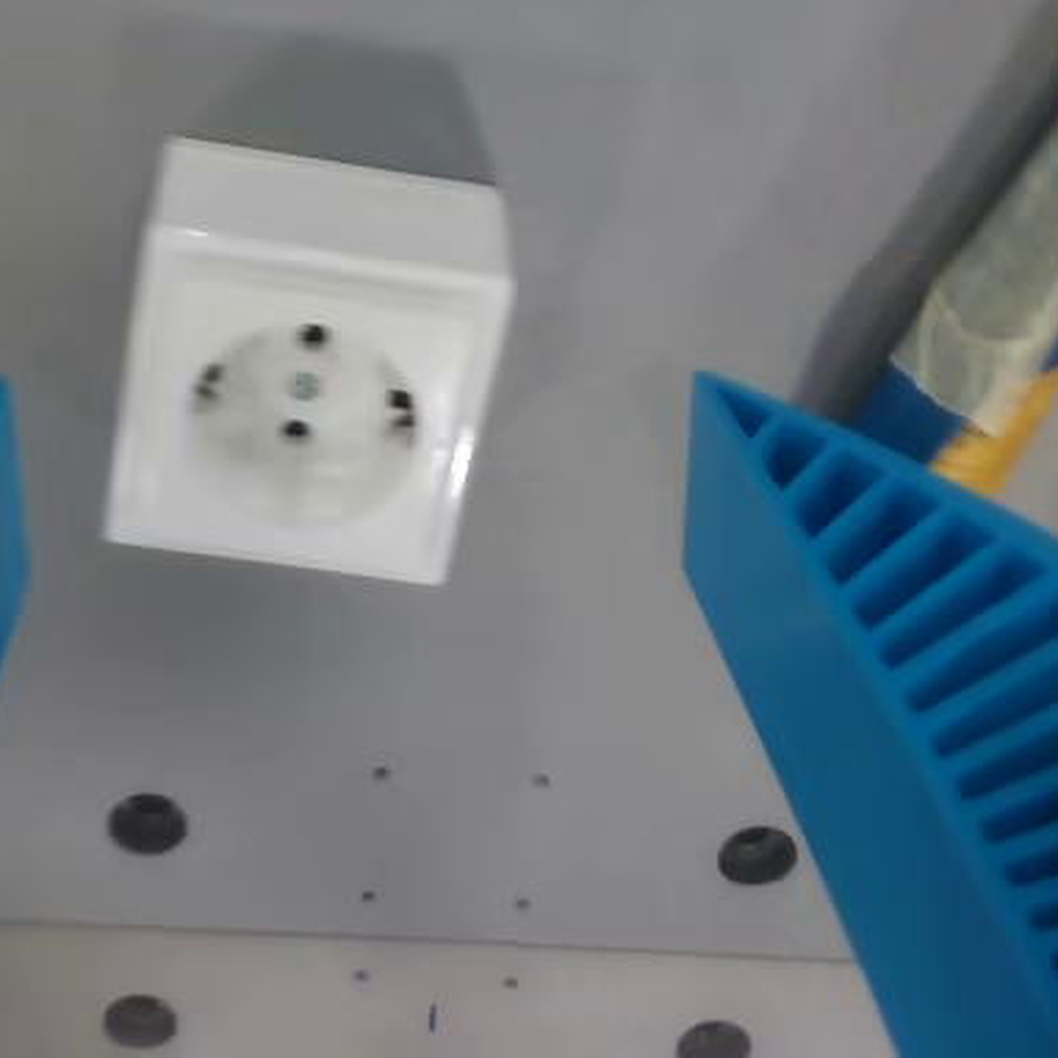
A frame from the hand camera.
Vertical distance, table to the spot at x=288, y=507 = 45 mm
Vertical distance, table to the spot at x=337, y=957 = 0 mm
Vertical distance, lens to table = 305 mm
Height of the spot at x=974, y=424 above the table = 38 mm
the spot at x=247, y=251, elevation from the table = 47 mm
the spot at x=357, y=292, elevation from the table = 48 mm
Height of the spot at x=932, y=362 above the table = 25 mm
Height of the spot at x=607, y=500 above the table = 0 mm
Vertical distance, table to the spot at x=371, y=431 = 39 mm
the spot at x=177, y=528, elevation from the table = 48 mm
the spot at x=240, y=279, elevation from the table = 48 mm
